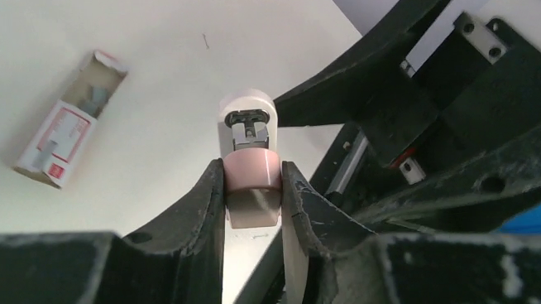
How wide is the box from the gripper's point of view? Best guess: 0.038 m.
Range to the box? The depth is 0.291 m.
